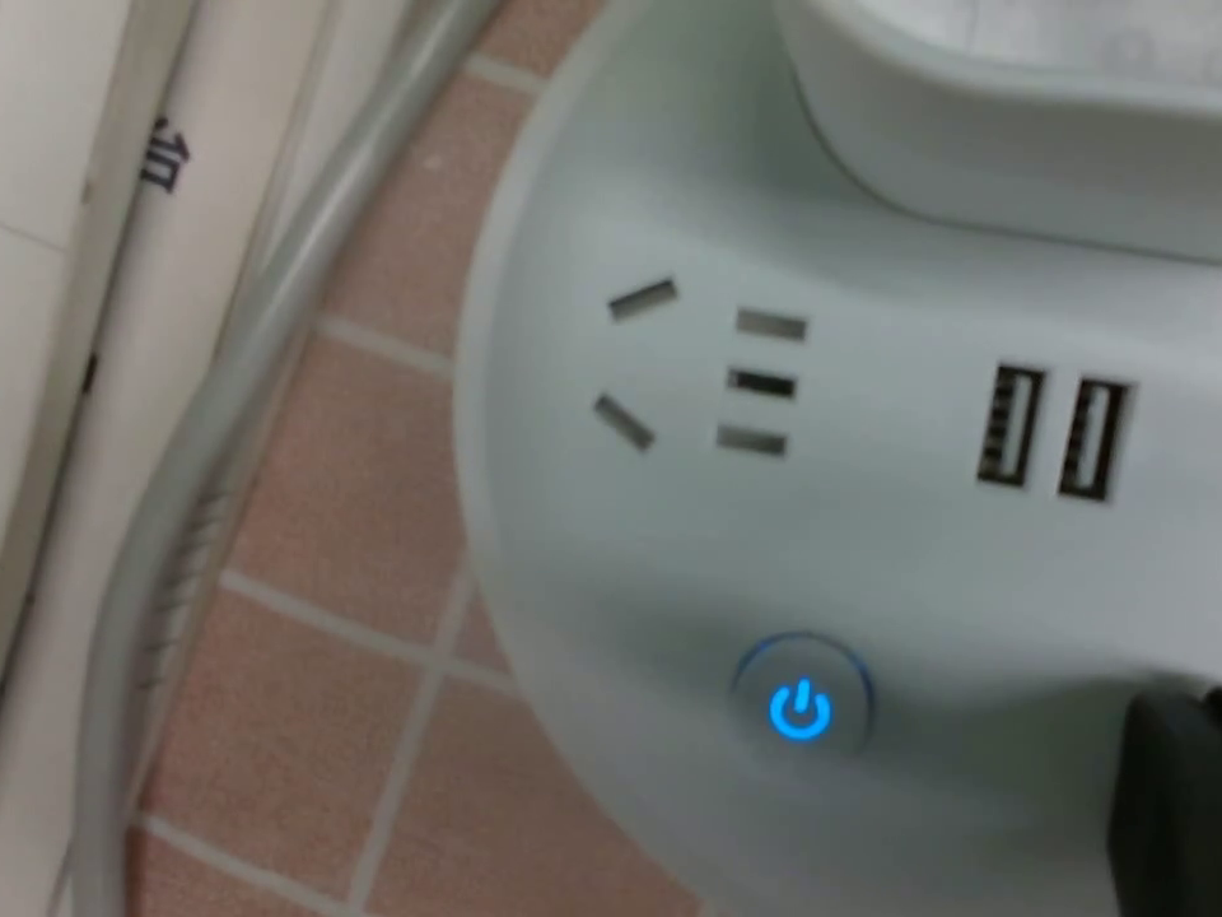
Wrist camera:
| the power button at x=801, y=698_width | 0.015 m. |
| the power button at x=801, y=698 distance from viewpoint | 0.126 m. |
